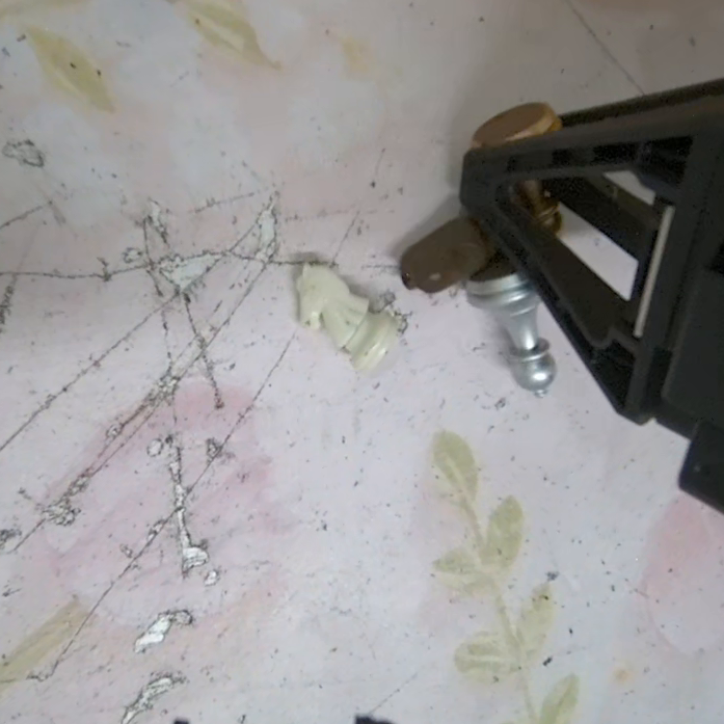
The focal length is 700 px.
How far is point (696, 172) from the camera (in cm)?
13.0
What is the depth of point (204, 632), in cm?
20.9
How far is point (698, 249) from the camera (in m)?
0.134
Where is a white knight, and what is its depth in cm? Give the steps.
Location: (339, 311)
Endpoints: (294, 279), (389, 352)
Apparent size = sqrt((389 - 294)**2 + (352 - 279)**2) = 120 px
True size ~ 3.6 cm
Depth = focal length * true size / apparent size = 700 * 3.6 / 120 = 21.0 cm
